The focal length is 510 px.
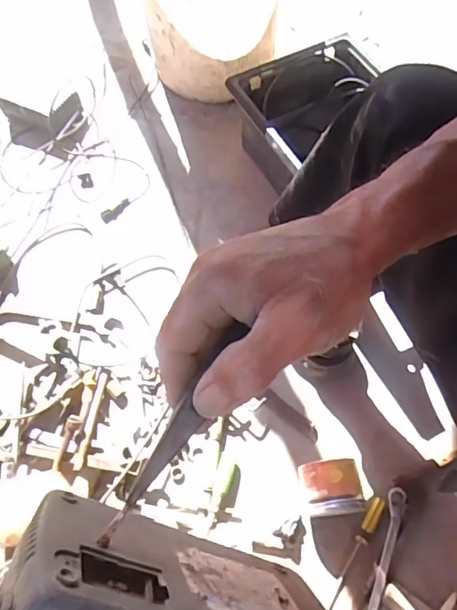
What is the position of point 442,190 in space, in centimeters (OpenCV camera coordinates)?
(11.5, -6.2, 26.6)

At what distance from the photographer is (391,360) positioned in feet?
2.67

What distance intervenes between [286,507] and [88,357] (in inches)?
14.89

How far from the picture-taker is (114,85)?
1.10 metres

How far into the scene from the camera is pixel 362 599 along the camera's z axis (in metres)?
0.67

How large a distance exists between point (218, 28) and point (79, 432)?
80.6 centimetres

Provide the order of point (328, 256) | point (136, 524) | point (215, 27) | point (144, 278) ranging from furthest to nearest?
point (215, 27) → point (144, 278) → point (136, 524) → point (328, 256)

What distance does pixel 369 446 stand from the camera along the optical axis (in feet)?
2.48

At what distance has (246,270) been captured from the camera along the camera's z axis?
0.23 m

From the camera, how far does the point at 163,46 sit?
988 mm

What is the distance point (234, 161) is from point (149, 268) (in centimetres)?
27.6

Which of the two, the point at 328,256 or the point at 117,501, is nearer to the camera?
the point at 328,256

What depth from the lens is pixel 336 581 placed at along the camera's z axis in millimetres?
682

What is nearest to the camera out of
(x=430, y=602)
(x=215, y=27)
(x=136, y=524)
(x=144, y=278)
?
(x=136, y=524)

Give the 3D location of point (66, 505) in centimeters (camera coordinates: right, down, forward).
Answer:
(-7.8, 9.6, 25.0)

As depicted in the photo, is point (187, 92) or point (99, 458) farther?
point (187, 92)

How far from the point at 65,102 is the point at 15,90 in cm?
10.6

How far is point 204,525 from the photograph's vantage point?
0.71 meters

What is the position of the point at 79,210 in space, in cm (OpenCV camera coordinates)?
(-27.8, -17.8, 95.8)

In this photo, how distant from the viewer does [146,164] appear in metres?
1.00

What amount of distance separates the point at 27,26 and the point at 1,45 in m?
0.08

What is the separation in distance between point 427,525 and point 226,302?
24.25 inches
